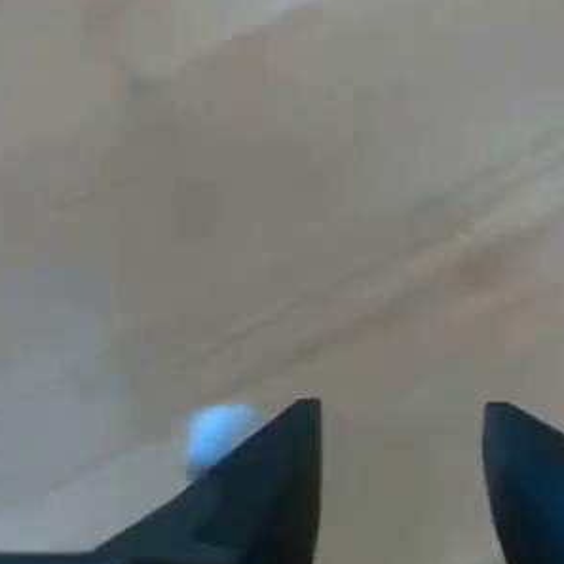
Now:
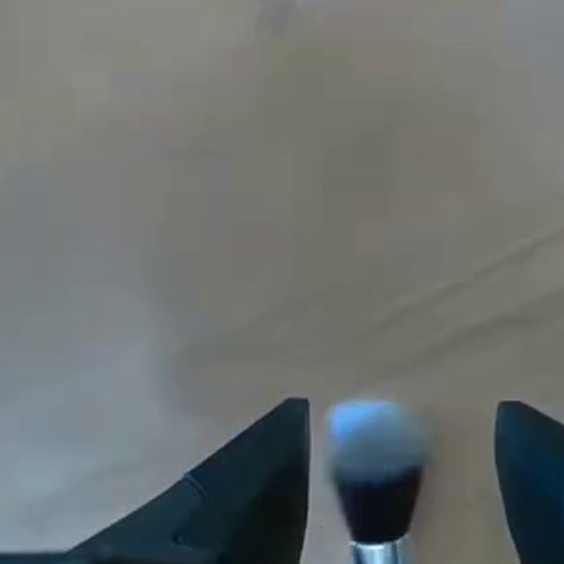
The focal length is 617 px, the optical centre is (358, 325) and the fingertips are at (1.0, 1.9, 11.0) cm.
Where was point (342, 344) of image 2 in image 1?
[204, 360]
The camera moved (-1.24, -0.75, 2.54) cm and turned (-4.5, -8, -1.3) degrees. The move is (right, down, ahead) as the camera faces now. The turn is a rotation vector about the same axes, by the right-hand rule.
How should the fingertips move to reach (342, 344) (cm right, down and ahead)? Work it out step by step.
In image 1: (204, 360)
Lens distortion: small
Without the rotation = (204, 360) rotated by (4.5, 8, 1.3) degrees = (293, 309)
Shift in x = 293 - 342 = -49 px
Pixels from centre = 293 - 358 = -65 px
Depth = (focal length * move right - pixels from centre * move ahead) / shift = (617 * (-1.24) - (-65) * 2.54) / (-49) = (-765.08 - (-165.1)) / (-49) = -599.98 / (-49) = 12.2 cm
Right of the camera = (x - centre x) * depth / focal length = (342 - 358) * 12.2 / 617 = -0.3 cm
Down from the camera = (y - centre y) * depth / focal length = (344 - 325) * 12.2 / 617 = 0.4 cm
From the fingertips = (right, down, depth) - fingertips = (-0.3, 0.4, 12.2) - (1.0, 1.9, 11.0) = (-1.3, -1.5, 1.2) cm
Between the fingers? no
